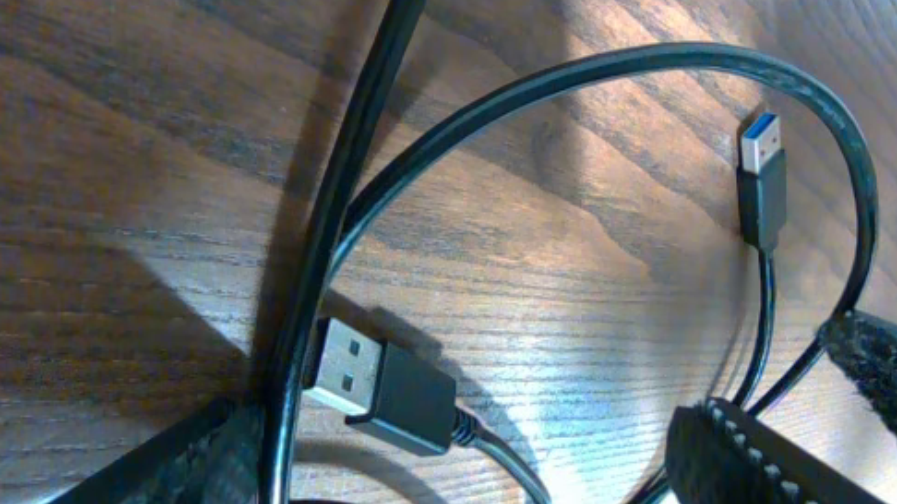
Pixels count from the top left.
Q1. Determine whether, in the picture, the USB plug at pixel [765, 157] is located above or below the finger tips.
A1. above

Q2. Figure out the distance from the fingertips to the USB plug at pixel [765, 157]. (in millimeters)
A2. 117

